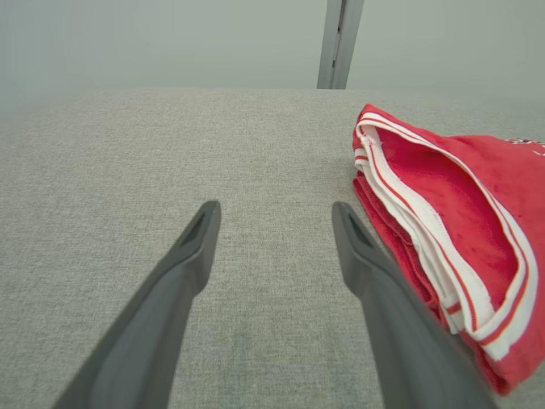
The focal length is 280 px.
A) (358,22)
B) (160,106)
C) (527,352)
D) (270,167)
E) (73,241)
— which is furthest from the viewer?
(358,22)

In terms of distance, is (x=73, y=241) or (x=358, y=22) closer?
(x=73, y=241)

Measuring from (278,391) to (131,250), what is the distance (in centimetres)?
12.2

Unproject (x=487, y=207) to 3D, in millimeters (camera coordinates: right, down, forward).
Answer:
(141, 2, 178)

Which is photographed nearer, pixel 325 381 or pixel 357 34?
pixel 325 381

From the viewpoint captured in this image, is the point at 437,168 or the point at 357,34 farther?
the point at 357,34

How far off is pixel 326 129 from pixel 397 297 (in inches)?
9.88

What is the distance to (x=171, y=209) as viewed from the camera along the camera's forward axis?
0.206 meters

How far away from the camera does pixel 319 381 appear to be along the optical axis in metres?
0.139

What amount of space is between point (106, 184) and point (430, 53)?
2.493 ft

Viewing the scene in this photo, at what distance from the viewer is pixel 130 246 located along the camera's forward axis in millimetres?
182

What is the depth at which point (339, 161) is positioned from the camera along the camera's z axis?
9.91 inches

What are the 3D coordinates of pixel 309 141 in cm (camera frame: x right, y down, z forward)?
(3.8, -6.4, 27.5)

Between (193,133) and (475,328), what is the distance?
271mm

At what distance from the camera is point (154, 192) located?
8.58 inches

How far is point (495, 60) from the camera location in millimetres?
666

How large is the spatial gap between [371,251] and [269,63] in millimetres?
663

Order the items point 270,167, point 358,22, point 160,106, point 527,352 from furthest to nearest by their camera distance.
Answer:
point 358,22 > point 160,106 > point 270,167 > point 527,352

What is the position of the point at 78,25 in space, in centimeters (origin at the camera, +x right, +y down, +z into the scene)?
(-41.5, -38.3, 54.9)

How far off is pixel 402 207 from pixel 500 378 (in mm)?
100

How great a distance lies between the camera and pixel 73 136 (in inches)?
11.04

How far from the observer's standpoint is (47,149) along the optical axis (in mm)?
263

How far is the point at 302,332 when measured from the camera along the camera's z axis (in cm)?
15.2
